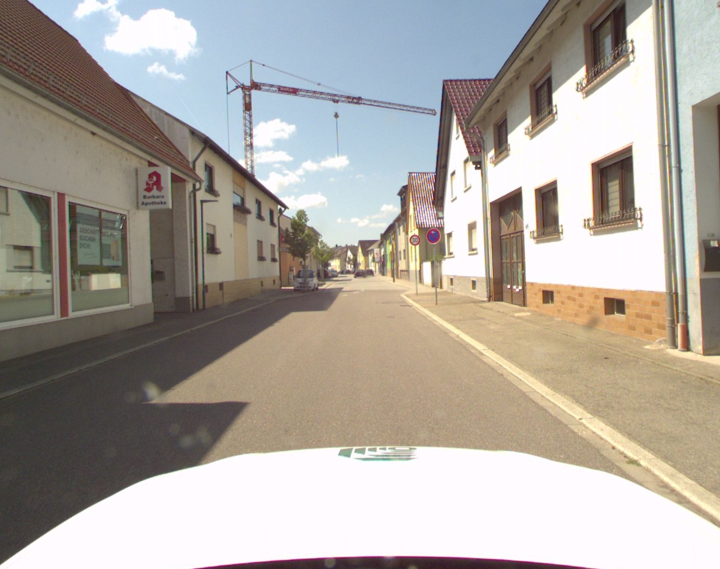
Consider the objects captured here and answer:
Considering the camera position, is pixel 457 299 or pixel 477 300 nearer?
pixel 477 300

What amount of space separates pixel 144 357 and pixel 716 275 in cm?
973

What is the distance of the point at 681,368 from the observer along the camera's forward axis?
619 cm

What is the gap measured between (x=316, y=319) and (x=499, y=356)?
25.7 ft

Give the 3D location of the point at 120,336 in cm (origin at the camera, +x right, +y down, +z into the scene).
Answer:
(-590, 127, 1206)

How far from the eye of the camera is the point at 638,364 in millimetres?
6630

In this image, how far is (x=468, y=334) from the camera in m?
10.6

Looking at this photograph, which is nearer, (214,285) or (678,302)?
(678,302)

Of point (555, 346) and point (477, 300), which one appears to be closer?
point (555, 346)

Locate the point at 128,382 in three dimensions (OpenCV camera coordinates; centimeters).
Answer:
(-334, 139, 711)

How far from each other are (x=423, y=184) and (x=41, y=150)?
37.2 m

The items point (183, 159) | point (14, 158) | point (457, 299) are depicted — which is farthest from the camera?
point (457, 299)

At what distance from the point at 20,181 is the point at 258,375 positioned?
6546 millimetres

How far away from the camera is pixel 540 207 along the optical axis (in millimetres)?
13060

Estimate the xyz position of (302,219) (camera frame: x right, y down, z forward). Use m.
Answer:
(-3.88, -4.43, 32.76)

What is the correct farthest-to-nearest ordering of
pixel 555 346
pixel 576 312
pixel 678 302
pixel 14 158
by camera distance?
pixel 576 312
pixel 14 158
pixel 555 346
pixel 678 302

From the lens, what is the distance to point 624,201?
29.4 ft

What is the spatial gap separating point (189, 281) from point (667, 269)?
53.0ft

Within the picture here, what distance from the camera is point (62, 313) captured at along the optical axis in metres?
10.8

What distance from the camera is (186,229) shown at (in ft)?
61.2

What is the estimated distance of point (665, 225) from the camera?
289 inches

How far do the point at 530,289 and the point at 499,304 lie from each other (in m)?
2.57

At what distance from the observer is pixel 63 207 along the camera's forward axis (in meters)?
10.9
